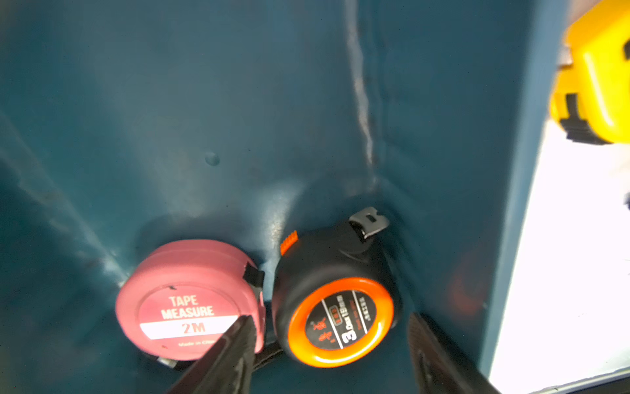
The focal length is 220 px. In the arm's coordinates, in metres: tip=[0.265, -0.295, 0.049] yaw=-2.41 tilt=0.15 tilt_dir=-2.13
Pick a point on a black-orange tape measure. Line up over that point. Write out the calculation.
Black-orange tape measure: pixel (338, 272)
Spot straight below the gripper: (323, 322)
Gap right in the image ≈ 0.005 m
Gap up in the image ≈ 0.026 m
Image right, in the arm's axes = (cos(yaw), sin(yaw)) = (cos(-2.41), sin(-2.41)) = (-0.744, -0.668)
Image up, in the arm's axes = (-sin(yaw), cos(yaw)) = (0.668, -0.744)
Move = gap right × image right + gap up × image up = 0.005 × (-0.744, -0.668) + 0.026 × (0.668, -0.744) = (0.014, -0.023) m
Goal = tip + move = (0.265, -0.295) + (0.014, -0.023) = (0.279, -0.318) m
Length of the move = √(0.014² + (-0.023)²) = 0.027 m
Lined up before the move (within 0.02 m)? 0.027 ≥ 0.02, so no
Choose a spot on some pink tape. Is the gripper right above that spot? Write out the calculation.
Pink tape: pixel (184, 272)
Spot straight below the gripper: (323, 322)
Gap right in the image ≈ -0.056 m
Gap up in the image ≈ 0.022 m
Image right, in the arm's axes = (cos(yaw), sin(yaw)) = (cos(-2.41), sin(-2.41)) = (-0.744, -0.668)
Image up, in the arm's axes = (-sin(yaw), cos(yaw)) = (0.668, -0.744)
Move = gap right × image right + gap up × image up = -0.056 × (-0.744, -0.668) + 0.022 × (0.668, -0.744) = (0.056, 0.021) m
Goal = tip + move = (0.265, -0.295) + (0.056, 0.021) = (0.321, -0.274) m
Length of the move = √(0.056² + 0.021²) = 0.060 m
Lined up (within 0.02 m)? 0.060 ≥ 0.02, so no
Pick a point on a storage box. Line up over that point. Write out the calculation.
Storage box: pixel (204, 101)
Spot straight below the gripper: (323, 322)
Gap right in the image ≈ -0.041 m
Gap up in the image ≈ 0.082 m
Image right, in the arm's axes = (cos(yaw), sin(yaw)) = (cos(-2.41), sin(-2.41)) = (-0.744, -0.668)
Image up, in the arm's axes = (-sin(yaw), cos(yaw)) = (0.668, -0.744)
Move = gap right × image right + gap up × image up = -0.041 × (-0.744, -0.668) + 0.082 × (0.668, -0.744) = (0.085, -0.034) m
Goal = tip + move = (0.265, -0.295) + (0.085, -0.034) = (0.350, -0.329) m
Length of the move = √(0.085² + (-0.034)²) = 0.092 m
Lined up before the move (within 0.02 m)? 0.092 ≥ 0.02, so no
